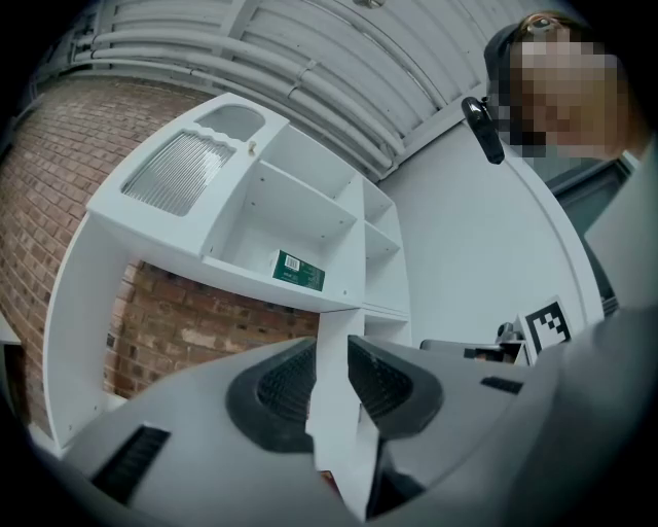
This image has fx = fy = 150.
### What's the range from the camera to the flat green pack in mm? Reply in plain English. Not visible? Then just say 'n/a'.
I'd estimate 399 mm.

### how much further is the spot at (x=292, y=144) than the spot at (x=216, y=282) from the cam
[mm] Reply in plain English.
211 mm behind.

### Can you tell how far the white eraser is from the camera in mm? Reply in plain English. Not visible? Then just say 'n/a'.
n/a

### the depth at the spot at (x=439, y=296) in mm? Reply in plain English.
781 mm, roughly.

